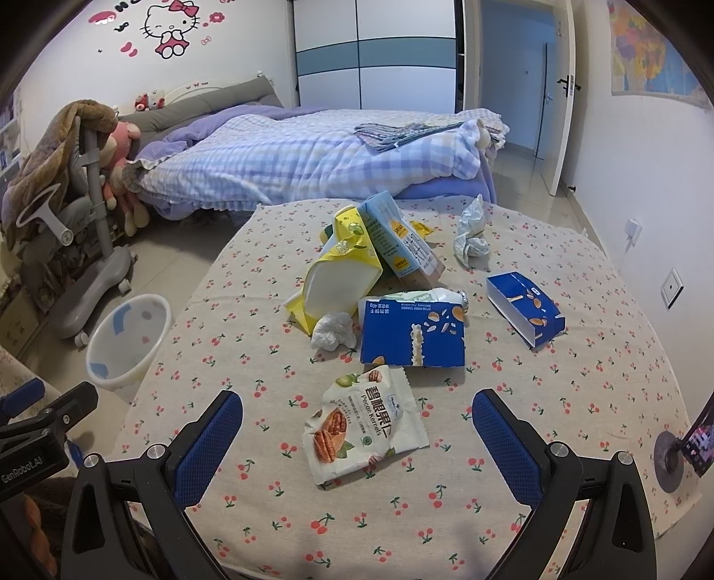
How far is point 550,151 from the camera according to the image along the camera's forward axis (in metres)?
1.65

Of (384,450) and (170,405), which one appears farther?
(170,405)

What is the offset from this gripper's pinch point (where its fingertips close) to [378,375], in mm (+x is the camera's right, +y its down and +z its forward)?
(15, 14, 93)

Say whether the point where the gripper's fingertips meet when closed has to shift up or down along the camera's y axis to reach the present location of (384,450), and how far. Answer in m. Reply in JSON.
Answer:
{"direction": "down", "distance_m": 0.064}

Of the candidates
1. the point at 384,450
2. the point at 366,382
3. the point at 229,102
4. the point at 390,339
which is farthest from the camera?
the point at 229,102

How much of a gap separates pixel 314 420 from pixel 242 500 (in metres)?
0.09

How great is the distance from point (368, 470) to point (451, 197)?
1.611ft

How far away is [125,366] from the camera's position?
377 millimetres

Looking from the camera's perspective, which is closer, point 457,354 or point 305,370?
point 457,354

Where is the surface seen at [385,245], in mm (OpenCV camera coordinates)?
(28, -74, 288)

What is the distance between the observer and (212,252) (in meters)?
1.03

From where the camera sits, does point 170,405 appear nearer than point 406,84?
Yes

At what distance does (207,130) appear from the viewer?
3.637 feet

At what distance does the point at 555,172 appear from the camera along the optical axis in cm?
146.0

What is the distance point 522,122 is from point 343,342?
417.1 cm

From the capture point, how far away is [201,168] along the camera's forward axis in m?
0.76

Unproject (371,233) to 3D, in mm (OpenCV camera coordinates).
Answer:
(13, -87, 286)

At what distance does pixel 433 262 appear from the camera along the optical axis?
1.002 ft

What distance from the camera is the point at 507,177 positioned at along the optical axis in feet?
5.73

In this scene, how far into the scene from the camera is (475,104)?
6.050 feet

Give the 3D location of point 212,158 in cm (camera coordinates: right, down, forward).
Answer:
(-50.8, -53.8, 74.1)

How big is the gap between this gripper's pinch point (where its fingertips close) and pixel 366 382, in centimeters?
8.8

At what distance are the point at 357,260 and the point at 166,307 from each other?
1.040 ft

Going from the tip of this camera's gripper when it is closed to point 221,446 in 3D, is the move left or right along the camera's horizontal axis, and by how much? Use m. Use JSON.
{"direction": "left", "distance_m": 0.052}

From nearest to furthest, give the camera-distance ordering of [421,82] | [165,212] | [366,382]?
[366,382] → [165,212] → [421,82]

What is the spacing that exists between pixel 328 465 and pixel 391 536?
0.235ft

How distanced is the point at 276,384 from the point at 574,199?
2.19 metres
